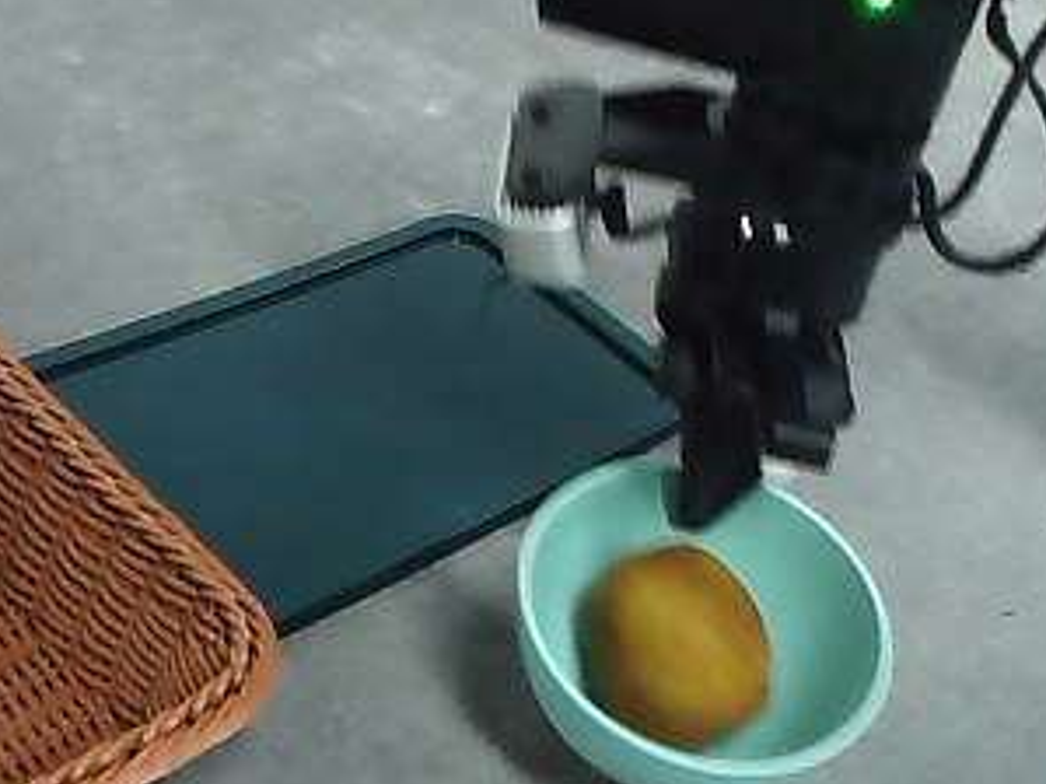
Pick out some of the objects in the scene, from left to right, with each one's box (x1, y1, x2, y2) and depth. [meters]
1. dark green tray: [31, 217, 675, 630]; 0.621 m
2. orange-brown round fruit: [584, 542, 773, 749]; 0.496 m

